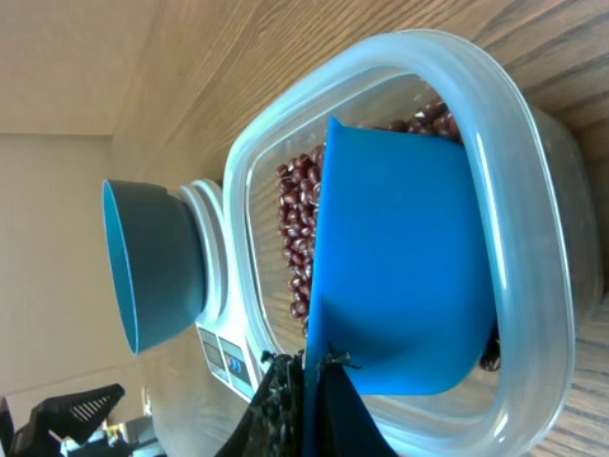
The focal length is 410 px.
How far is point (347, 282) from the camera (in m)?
0.100
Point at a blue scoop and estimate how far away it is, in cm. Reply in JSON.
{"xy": [401, 300], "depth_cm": 10.0}
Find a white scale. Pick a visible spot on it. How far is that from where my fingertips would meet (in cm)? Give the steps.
Where the fingertips would meet: pixel (316, 378), depth ≈ 9.5 cm
White scale: pixel (232, 361), depth ≈ 40.0 cm
Ahead = object depth - fingertip depth = 40.0 - 9.5 = 30.5 cm
Right of the fingertips ≈ -8.3 cm
Down from the fingertips ≈ 9.6 cm
Distance = √(ahead² + right² + down²) = √(30.5² + (-8.3)² + 9.6²) = 33.0 cm
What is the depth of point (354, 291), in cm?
10.0
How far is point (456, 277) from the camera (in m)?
0.100
